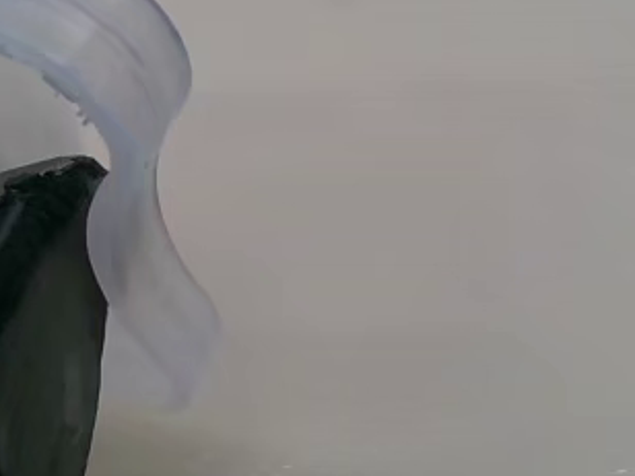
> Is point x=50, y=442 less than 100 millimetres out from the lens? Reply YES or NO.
YES
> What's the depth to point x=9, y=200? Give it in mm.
about 73 millimetres
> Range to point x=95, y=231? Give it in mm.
about 85 millimetres
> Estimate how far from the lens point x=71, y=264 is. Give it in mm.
about 78 millimetres
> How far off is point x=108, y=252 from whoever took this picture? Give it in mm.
about 88 millimetres
